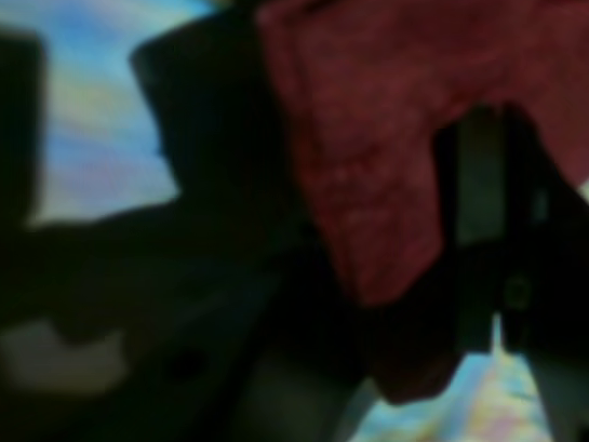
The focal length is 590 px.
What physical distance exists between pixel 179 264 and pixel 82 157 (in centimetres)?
2.6

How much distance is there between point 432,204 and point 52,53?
6.5 cm

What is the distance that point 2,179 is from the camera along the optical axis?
109mm

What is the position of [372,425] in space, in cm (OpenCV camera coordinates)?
(2.0, 5.1, 15.2)

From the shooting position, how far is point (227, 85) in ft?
0.377

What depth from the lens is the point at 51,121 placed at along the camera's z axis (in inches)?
4.27

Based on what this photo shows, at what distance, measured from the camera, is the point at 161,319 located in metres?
0.125

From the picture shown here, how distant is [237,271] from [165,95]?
0.037m

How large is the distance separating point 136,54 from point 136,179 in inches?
0.86

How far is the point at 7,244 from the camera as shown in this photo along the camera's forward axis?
11.3 cm

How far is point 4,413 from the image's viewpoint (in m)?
0.122

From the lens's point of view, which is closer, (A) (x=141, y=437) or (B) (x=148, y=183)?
(A) (x=141, y=437)

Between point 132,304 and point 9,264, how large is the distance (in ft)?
0.067

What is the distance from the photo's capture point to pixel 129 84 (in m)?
0.110

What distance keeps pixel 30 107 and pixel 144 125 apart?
1.6cm

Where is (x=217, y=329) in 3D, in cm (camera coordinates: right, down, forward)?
(-0.8, 1.2, 7.5)

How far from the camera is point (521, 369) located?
0.544 feet

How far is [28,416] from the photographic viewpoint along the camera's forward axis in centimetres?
12.3

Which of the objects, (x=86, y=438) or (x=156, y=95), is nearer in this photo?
(x=86, y=438)

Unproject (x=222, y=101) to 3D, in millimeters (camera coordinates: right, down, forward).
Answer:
(-12, -22, 116)
